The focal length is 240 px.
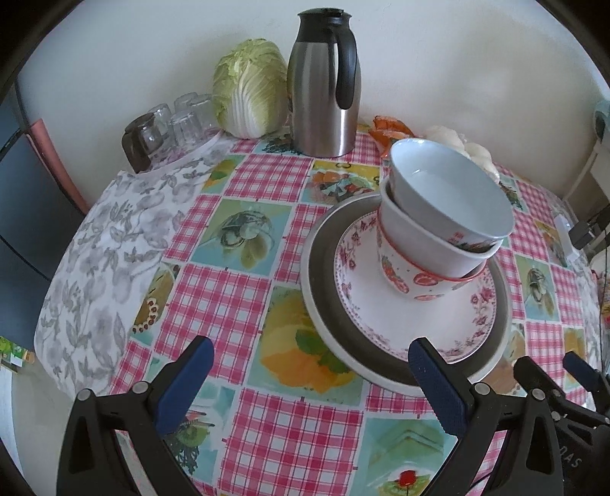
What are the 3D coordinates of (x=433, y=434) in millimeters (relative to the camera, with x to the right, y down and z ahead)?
(131, 175, 172)

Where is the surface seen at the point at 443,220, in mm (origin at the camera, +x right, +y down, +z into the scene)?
(80, -28, 121)

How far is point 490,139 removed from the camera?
0.40m

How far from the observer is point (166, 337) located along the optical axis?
0.752 feet

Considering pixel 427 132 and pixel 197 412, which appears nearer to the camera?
pixel 197 412

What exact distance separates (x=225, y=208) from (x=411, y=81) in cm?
47.7

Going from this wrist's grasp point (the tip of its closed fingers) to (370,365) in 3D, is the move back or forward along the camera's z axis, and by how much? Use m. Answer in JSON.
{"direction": "forward", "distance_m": 0.026}

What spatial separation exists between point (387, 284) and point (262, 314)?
0.14 m

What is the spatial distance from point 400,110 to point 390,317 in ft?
1.61

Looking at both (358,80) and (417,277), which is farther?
(358,80)

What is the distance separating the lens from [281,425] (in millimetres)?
186

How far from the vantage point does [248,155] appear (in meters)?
0.40

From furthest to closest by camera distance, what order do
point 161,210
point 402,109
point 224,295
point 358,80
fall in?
point 402,109, point 161,210, point 358,80, point 224,295

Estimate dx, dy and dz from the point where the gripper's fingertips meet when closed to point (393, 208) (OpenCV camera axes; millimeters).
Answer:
(59, -76, 20)

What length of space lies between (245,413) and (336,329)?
128mm

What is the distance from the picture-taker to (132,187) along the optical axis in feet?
1.24

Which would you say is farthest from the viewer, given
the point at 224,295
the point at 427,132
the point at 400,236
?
the point at 427,132

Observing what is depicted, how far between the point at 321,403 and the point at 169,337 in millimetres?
185

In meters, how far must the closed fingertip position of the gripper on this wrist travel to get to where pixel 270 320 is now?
0.12

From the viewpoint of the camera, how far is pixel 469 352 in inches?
6.26

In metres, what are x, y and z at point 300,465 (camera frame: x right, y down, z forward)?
(-0.008, 0.188, 0.163)

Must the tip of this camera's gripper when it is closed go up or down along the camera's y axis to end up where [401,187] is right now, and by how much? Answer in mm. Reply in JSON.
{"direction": "up", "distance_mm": 87}

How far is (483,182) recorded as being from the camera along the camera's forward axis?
158 mm

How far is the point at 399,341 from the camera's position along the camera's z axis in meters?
0.19

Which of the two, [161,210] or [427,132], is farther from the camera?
[427,132]

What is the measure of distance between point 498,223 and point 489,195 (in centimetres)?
3.5

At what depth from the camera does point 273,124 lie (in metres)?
0.39
